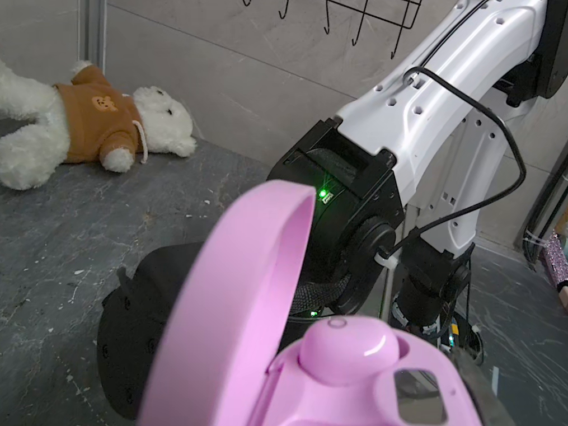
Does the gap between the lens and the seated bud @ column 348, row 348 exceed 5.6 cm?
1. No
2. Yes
2
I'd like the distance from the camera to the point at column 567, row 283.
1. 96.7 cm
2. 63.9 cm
2
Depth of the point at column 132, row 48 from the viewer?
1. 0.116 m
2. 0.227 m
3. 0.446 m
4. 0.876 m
4
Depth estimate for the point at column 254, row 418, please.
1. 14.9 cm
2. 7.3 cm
2
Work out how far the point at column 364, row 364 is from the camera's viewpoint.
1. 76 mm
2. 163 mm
1
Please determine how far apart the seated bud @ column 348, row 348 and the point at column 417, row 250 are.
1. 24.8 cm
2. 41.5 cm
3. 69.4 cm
2
